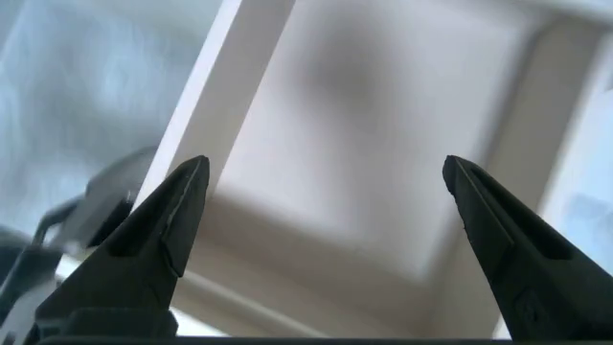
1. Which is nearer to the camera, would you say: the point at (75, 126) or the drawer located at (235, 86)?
the drawer located at (235, 86)
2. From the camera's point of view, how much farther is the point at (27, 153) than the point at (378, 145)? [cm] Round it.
44 centimetres
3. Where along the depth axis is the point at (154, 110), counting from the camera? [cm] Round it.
81 centimetres
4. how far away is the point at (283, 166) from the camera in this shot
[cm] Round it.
44 centimetres
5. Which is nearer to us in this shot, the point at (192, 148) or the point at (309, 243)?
the point at (192, 148)
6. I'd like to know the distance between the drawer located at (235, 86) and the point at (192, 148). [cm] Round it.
10 centimetres
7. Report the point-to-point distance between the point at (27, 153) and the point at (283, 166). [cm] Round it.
86 centimetres
